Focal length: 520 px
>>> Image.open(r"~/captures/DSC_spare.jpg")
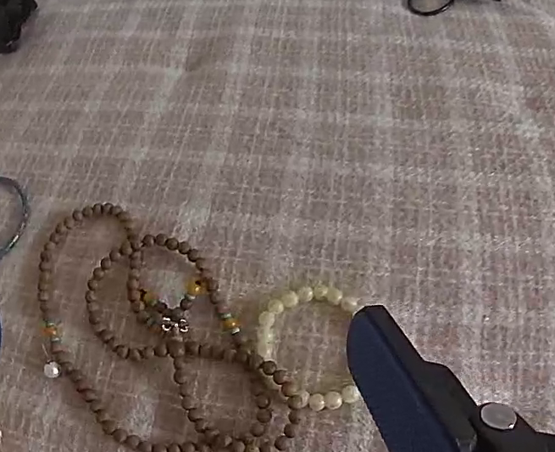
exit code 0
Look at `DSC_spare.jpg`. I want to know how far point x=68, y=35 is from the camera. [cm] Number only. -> 38
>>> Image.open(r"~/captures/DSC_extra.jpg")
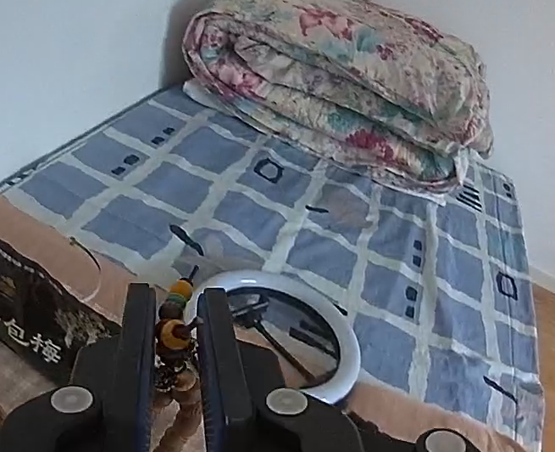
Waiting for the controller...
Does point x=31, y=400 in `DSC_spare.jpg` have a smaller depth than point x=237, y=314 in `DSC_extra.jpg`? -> yep
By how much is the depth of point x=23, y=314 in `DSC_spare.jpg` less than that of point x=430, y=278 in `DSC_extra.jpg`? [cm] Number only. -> 74
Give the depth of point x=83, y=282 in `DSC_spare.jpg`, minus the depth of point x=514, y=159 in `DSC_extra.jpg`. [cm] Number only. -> -129
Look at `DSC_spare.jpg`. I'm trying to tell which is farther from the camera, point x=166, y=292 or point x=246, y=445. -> point x=166, y=292
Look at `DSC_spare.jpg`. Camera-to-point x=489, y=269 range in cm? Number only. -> 25
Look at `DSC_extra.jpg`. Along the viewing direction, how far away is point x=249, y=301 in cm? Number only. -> 75
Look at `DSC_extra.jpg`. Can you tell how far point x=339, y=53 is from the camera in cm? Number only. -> 106
